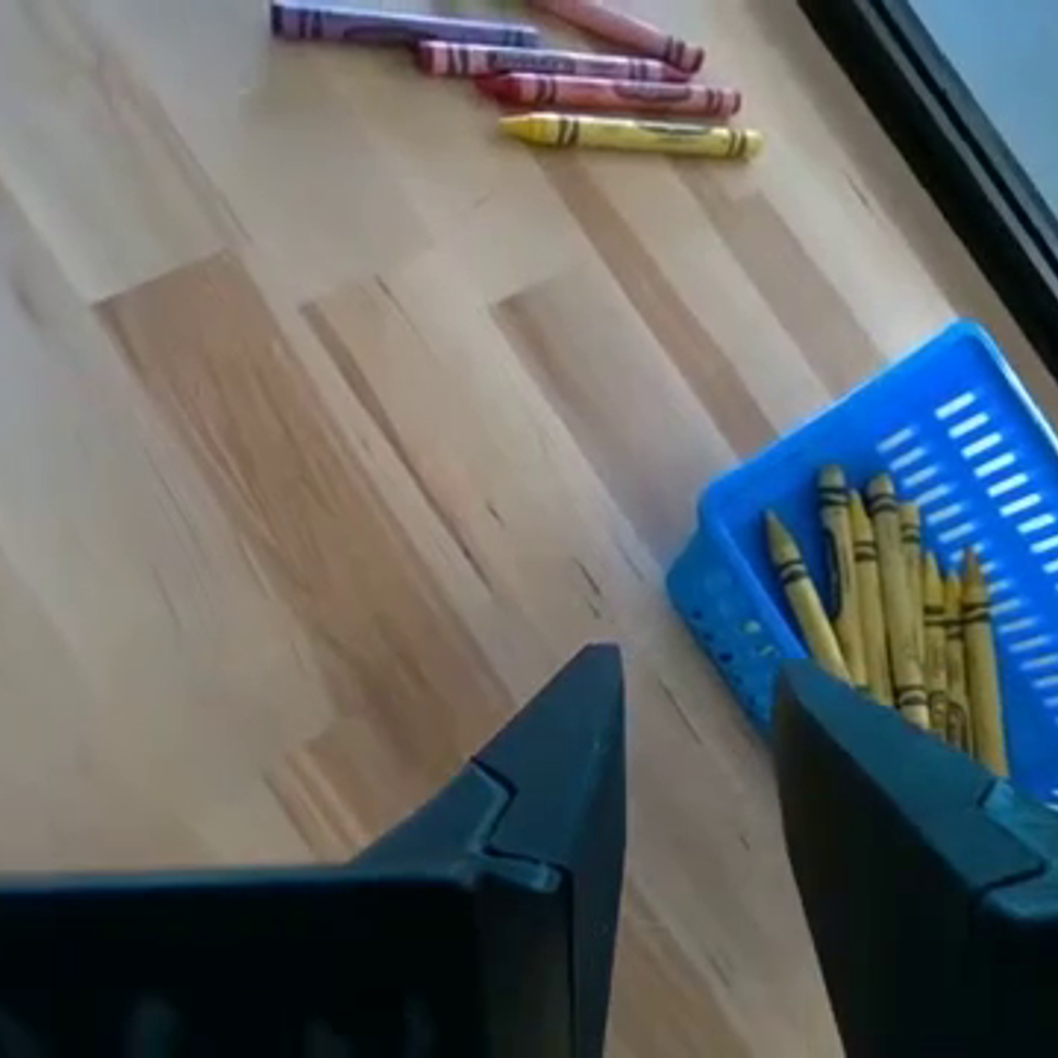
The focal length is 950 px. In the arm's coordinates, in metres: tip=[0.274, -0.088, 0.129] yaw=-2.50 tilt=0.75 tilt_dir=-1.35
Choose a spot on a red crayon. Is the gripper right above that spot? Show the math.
Red crayon: pixel (662, 45)
Spot straight below the gripper: (469, 769)
Offset right in the image ≈ 0.051 m
Offset up in the image ≈ 0.237 m
Image right, in the arm's axes = (cos(yaw), sin(yaw)) = (cos(-2.50), sin(-2.50)) = (-0.801, -0.598)
Image up, in the arm's axes = (-sin(yaw), cos(yaw)) = (0.598, -0.801)
Move = offset right · image right + offset up · image up = 0.051 · (-0.801, -0.598) + 0.237 · (0.598, -0.801) = (0.101, -0.220) m
Goal = tip + move = (0.274, -0.088) + (0.101, -0.220) = (0.375, -0.308) m
Distance to move = √(0.101² + (-0.220)²) = 0.242 m
Lined up (within 0.02 m)? 0.242 ≥ 0.02, so no
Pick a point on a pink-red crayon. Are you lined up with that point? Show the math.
Pink-red crayon: pixel (454, 60)
Spot straight below the gripper: (469, 769)
Offset right in the image ≈ -0.018 m
Offset up in the image ≈ 0.205 m
Image right, in the arm's axes = (cos(yaw), sin(yaw)) = (cos(-2.50), sin(-2.50)) = (-0.801, -0.598)
Image up, in the arm's axes = (-sin(yaw), cos(yaw)) = (0.598, -0.801)
Move = offset right · image right + offset up · image up = -0.018 · (-0.801, -0.598) + 0.205 · (0.598, -0.801) = (0.137, -0.153) m
Goal = tip + move = (0.274, -0.088) + (0.137, -0.153) = (0.411, -0.241) m
Distance to move = √(0.137² + (-0.153)²) = 0.205 m
Lined up (within 0.02 m)? 0.205 ≥ 0.02, so no
